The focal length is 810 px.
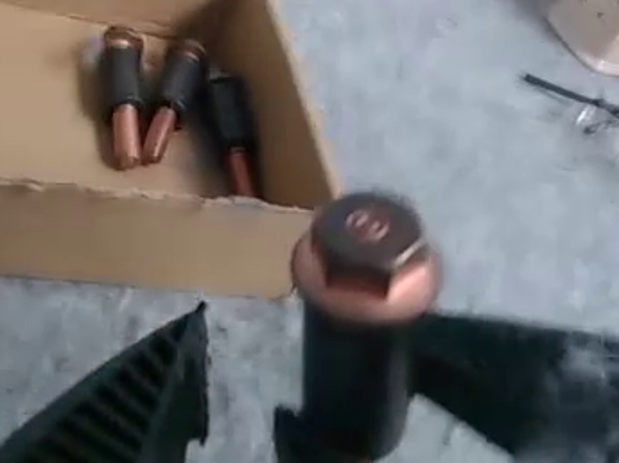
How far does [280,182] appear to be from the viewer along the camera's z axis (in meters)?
0.309

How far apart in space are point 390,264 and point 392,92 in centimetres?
32.4

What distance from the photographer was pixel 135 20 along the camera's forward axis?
14.28 inches

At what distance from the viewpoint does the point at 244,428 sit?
252 millimetres

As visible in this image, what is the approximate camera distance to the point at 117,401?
11.0 cm

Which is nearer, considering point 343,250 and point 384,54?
point 343,250

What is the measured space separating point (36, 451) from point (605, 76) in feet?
1.707

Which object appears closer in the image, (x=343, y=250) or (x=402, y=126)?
(x=343, y=250)

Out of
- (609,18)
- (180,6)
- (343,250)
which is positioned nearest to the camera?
(343,250)

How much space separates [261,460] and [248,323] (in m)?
0.050

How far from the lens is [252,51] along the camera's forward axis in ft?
1.155

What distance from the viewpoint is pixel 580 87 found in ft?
1.706

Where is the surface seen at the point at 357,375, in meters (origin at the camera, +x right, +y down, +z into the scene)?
(0.007, 0.021, 0.117)

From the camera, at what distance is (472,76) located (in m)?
0.467

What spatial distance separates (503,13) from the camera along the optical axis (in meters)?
0.544

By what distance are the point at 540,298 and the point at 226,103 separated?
159mm

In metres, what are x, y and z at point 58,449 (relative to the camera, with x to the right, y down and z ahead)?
(-0.031, 0.027, 0.099)

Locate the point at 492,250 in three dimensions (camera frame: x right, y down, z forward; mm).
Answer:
(81, 8, 366)

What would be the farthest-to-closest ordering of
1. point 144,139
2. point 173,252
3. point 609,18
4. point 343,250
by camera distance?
point 609,18, point 144,139, point 173,252, point 343,250

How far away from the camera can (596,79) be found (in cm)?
53.7

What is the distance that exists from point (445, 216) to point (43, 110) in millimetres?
179

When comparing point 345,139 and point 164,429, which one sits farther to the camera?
point 345,139

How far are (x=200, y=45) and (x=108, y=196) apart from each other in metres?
0.138
